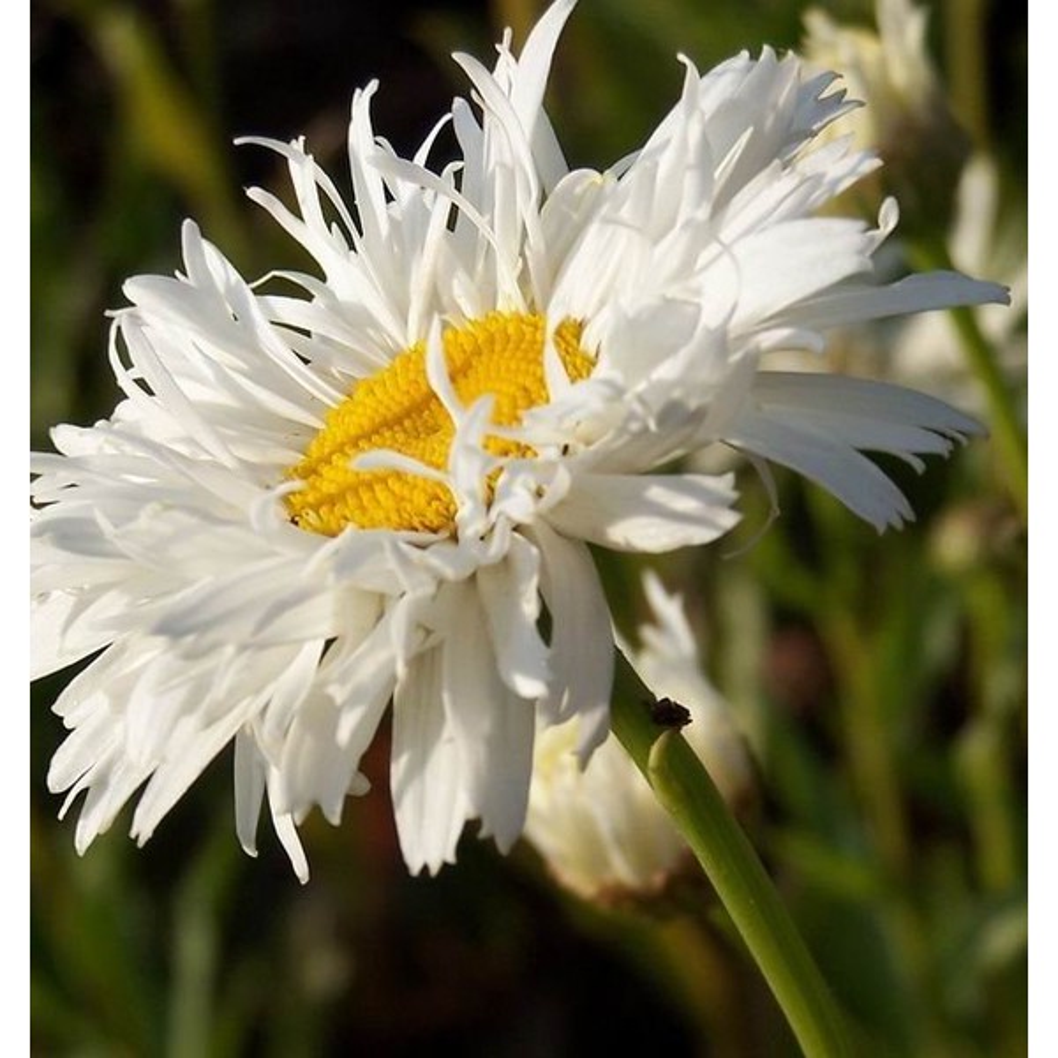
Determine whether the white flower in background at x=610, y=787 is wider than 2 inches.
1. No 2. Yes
1
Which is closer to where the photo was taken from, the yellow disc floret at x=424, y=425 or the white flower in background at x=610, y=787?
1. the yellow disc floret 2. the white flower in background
1
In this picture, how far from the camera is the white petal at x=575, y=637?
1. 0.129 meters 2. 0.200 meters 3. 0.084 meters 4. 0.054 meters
2
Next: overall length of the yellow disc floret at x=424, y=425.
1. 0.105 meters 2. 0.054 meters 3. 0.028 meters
3
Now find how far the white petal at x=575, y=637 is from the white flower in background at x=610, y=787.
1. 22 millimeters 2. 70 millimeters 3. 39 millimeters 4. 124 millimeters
2
